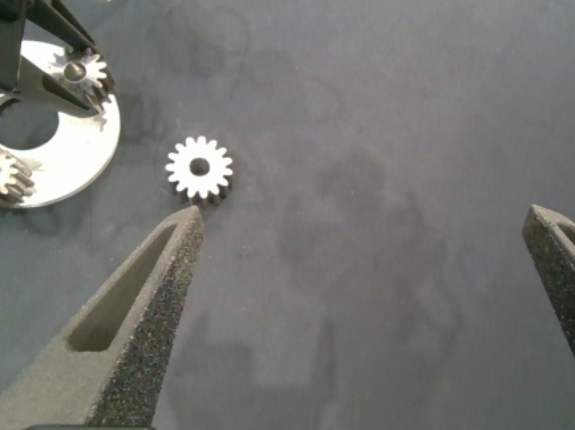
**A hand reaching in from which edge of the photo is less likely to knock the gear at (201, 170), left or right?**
Right

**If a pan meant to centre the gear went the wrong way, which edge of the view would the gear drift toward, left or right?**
Left

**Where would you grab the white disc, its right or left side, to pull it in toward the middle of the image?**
Right

